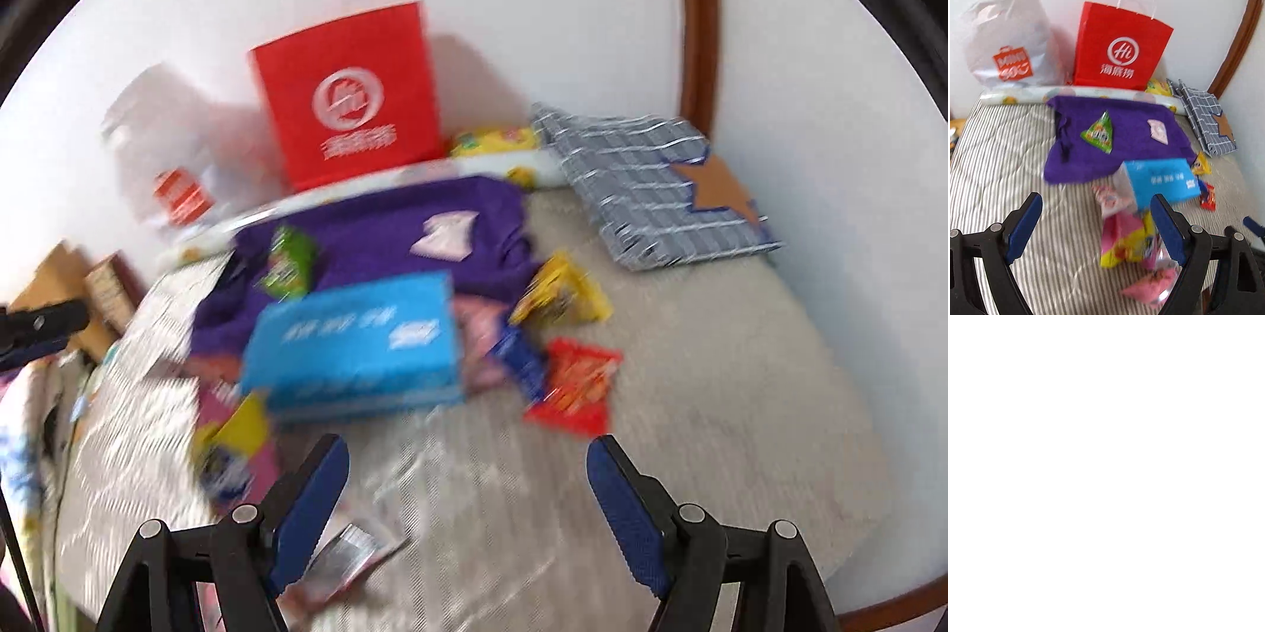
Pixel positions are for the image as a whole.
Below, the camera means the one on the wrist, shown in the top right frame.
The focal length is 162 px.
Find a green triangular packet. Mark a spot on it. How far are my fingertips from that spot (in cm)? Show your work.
Where the fingertips would meet: at (1096, 194), depth ≈ 13.1 cm
Green triangular packet: at (1099, 135), depth ≈ 33.2 cm
Ahead = object depth − fingertip depth = 33.2 − 13.1 = 20.1 cm
Right of the fingertips ≈ 0.5 cm
Down from the fingertips ≈ -7.0 cm
Distance = √(ahead² + right² + down²) = √(20.1² + 0.5² + (-7.0)²) = 21.3 cm
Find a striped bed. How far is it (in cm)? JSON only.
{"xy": [993, 157], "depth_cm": 28.0}
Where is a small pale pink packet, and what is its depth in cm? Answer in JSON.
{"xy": [1158, 132], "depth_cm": 40.4}
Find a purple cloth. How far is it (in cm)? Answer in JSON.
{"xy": [1119, 157], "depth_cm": 34.2}
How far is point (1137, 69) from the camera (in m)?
0.414
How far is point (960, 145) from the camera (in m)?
0.271
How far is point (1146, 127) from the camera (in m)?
0.418
